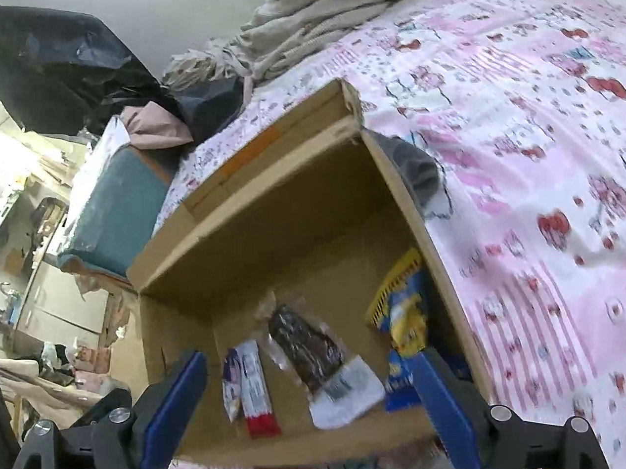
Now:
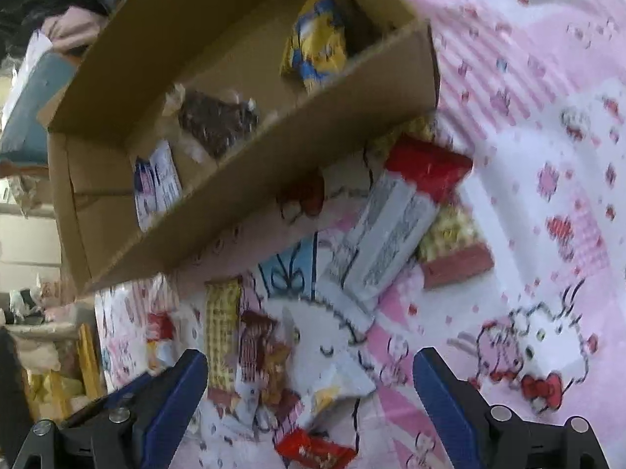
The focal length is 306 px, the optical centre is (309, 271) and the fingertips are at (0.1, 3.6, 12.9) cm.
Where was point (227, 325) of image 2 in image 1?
out of view
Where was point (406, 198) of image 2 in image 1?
[445, 467]
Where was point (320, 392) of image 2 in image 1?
out of view
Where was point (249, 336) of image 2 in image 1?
out of view
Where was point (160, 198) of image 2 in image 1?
[246, 390]
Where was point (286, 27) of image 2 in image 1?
[374, 273]
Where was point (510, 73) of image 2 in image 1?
[546, 360]
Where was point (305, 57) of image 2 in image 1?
[394, 342]
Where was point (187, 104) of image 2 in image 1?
[278, 317]
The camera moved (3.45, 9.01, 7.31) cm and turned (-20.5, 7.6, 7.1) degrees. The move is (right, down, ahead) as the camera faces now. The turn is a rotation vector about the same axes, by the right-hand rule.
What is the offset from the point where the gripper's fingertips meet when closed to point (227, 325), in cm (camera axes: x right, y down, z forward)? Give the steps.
Same point in image 1: out of view, so can't triangulate
Depth by eye ≈ 21.5 cm
Right of the camera ≈ -6.0 cm
Down from the camera ≈ 4.0 cm
Offset = (right, down, depth) - fingertips = (-6.0, 4.0, 21.5) - (0.1, 3.6, 12.9) = (-6.1, 0.4, 8.6) cm
Is that point where the fingertips would close? no
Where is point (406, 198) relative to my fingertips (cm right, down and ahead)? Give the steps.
Same point in image 1: (445, 467)
Lens distortion: too large to triangulate
Depth by eye ≈ 13.4 cm
Right of the camera ≈ 4.5 cm
Down from the camera ≈ -3.4 cm
Offset = (right, down, depth) - fingertips = (4.5, -3.4, 13.4) - (0.1, 3.6, 12.9) = (4.4, -7.0, 0.5) cm
Is that point where the fingertips would close? no
